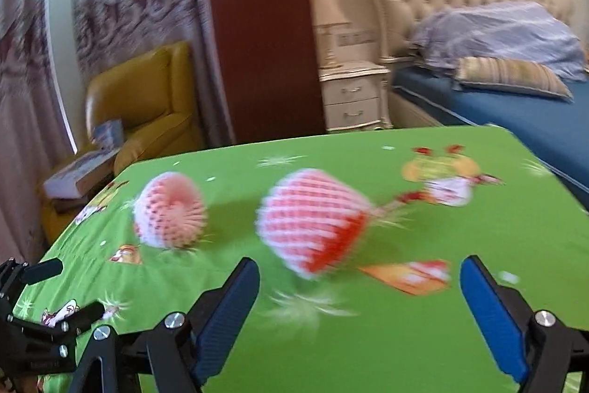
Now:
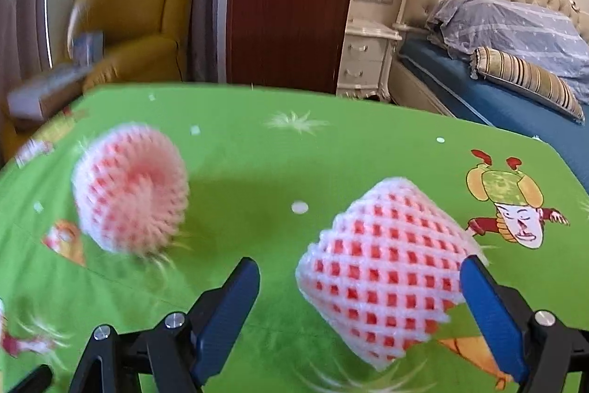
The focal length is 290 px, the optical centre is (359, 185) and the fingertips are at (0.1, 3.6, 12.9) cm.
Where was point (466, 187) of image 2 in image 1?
[399, 174]
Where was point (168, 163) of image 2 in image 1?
[191, 191]
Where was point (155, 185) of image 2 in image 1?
[185, 204]
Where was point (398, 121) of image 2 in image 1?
[355, 142]
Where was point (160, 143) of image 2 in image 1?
[184, 180]
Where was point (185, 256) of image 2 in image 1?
[209, 246]
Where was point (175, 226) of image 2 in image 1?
[200, 228]
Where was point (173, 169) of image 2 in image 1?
[194, 194]
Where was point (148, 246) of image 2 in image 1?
[183, 239]
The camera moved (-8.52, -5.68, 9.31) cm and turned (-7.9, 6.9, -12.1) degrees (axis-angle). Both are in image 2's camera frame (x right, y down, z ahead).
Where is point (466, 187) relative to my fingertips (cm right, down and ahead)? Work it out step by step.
Match in image 1: (399, 174)
Lens distortion: small
Without the rotation = (399, 174) rotated by (7.9, -6.9, 12.1) degrees = (370, 139)
Disparity in x = 370 - 466 = -96 px
Pixels from centre = 370 - 359 = 11 px
Depth = (focal length * move right - pixels from centre * move ahead) / disparity = (290 * (-8.52) - 11 * 9.31) / (-96) = (-2470.8 - 102.41) / (-96) = -2573.21 / (-96) = 26.8 cm
Right of the camera: about 10.4 cm
Down from the camera: about 0.2 cm
Offset = (right, down, depth) - fingertips = (10.4, 0.2, 26.8) - (0.1, 3.6, 12.9) = (10.3, -3.4, 13.9) cm
Between the fingers? no
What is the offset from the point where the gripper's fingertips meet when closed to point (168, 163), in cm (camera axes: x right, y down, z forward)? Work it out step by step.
Match in image 1: (191, 191)
Lens distortion: too large to triangulate
Depth: about 15.4 cm
Right of the camera: about -12.2 cm
Down from the camera: about -1.4 cm
Offset = (right, down, depth) - fingertips = (-12.2, -1.4, 15.4) - (0.1, 3.6, 12.9) = (-12.3, -5.0, 2.5) cm
Between the fingers? no
